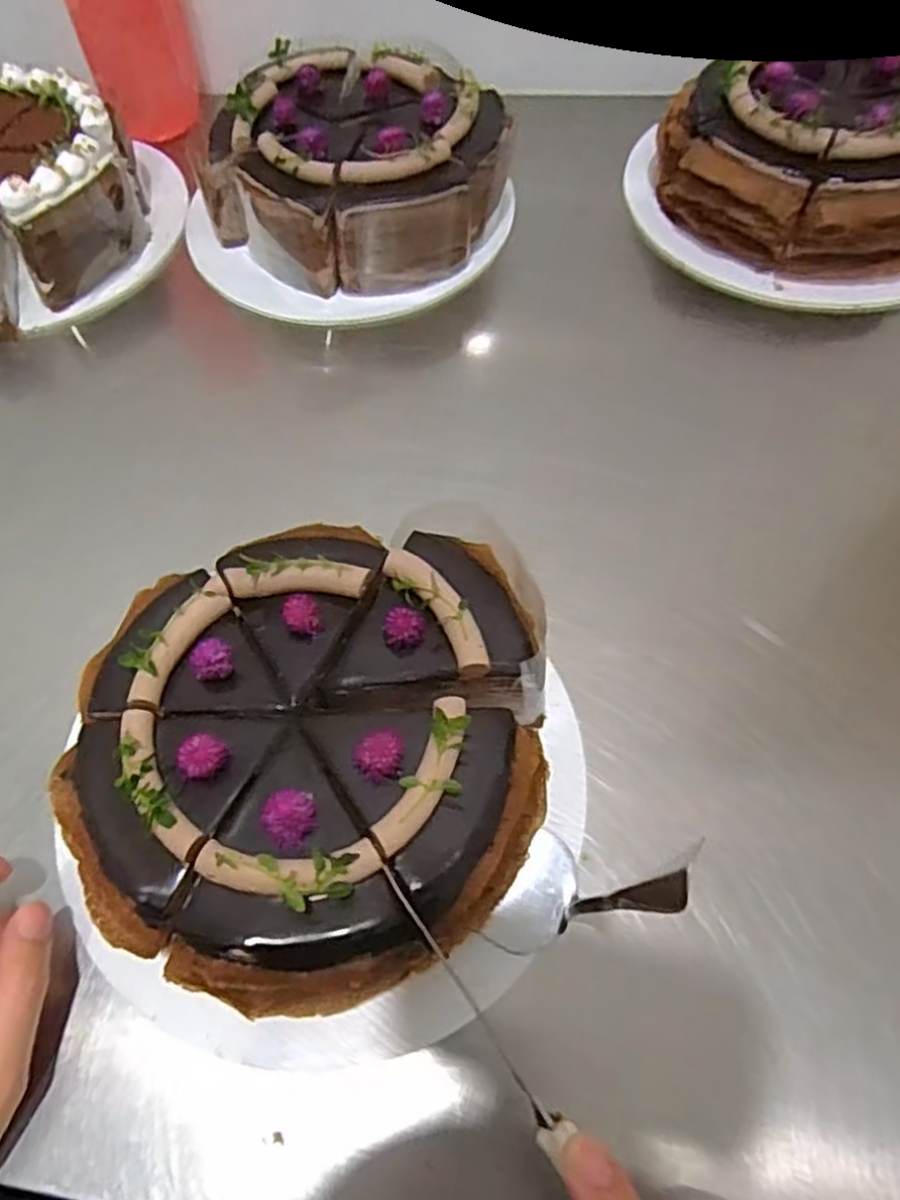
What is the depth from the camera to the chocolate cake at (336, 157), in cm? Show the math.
Edge pixels: (198, 173), (509, 171)
Real size parallel to the image plane ≈ 18.8 cm
Size in the image = √((509 - 198)² + (173 - 171)²) = 311 px
Focal length ≈ 740 px
Depth = focal length · real size / size in the image = 740 · 18.8 / 311 = 44.7 cm
